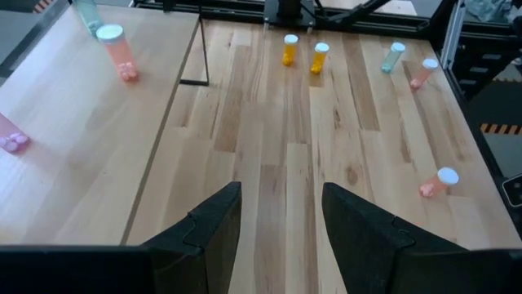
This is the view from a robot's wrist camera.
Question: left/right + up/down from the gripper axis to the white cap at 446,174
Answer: To line the gripper up with the white cap at 446,174 in its own frame, it should move 26.0 cm to the right and 11.1 cm down.

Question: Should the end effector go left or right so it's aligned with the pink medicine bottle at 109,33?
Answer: From what I can see, left.

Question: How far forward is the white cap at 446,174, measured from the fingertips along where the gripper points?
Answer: 25.5 cm forward.

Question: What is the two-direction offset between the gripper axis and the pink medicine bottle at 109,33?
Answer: Move the gripper 18.3 cm to the left and 7.8 cm up.

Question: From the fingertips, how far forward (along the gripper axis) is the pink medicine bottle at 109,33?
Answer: Close to 22.3 cm.

